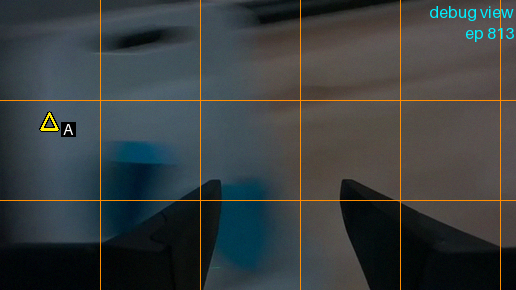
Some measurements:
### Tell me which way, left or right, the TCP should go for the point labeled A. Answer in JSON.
{"value": "left"}

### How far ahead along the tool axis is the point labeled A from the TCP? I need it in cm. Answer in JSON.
{"value_cm": 12.3}

